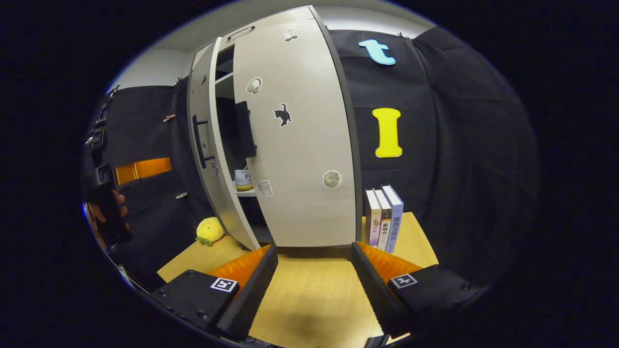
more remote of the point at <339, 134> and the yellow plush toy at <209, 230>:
the yellow plush toy at <209, 230>
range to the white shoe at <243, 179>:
0.449 m
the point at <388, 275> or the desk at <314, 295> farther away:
the desk at <314, 295>
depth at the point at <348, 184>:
0.351 m
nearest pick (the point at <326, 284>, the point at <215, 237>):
the point at <326, 284>
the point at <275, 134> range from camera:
0.320 m
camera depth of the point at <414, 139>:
0.677 m
